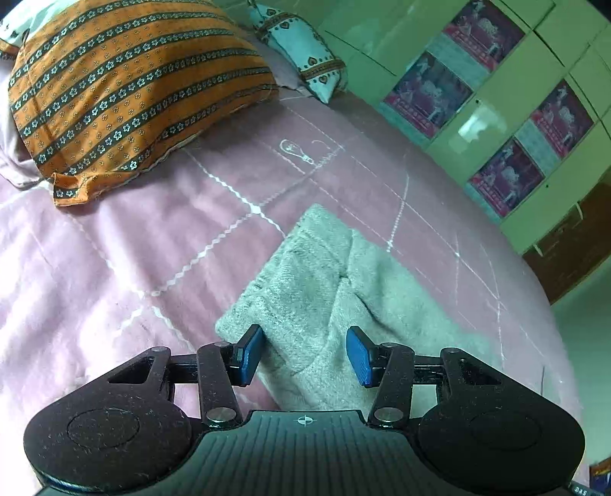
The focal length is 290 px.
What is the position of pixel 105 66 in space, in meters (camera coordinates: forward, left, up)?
(0.143, 0.159, 0.158)

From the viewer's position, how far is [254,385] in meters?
0.156

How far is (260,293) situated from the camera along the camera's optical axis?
16.3cm

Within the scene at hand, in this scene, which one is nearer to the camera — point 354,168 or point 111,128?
point 111,128

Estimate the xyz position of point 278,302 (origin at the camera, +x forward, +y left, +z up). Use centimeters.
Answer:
(16.1, 1.6, -2.1)

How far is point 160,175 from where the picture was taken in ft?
0.745

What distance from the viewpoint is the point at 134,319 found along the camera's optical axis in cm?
14.4

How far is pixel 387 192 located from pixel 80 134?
46.7 centimetres

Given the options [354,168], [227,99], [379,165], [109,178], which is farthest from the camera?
[379,165]

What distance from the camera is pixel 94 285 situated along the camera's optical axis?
0.140 m

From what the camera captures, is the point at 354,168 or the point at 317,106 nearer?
the point at 354,168

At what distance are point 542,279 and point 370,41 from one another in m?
2.719

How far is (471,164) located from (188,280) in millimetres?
1949

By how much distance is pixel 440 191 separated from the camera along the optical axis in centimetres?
77.3

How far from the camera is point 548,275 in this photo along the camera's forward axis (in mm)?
2198

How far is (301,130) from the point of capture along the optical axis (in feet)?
1.513

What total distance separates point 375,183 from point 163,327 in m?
0.438
